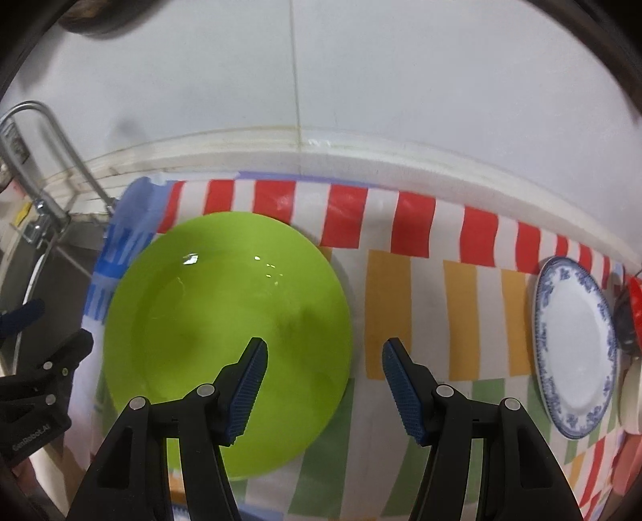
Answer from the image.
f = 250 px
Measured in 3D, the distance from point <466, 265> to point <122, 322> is 0.324 m.
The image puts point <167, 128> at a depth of 0.209 m.
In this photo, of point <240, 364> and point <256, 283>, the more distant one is point <256, 283>.
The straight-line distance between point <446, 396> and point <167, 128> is 0.343 m.
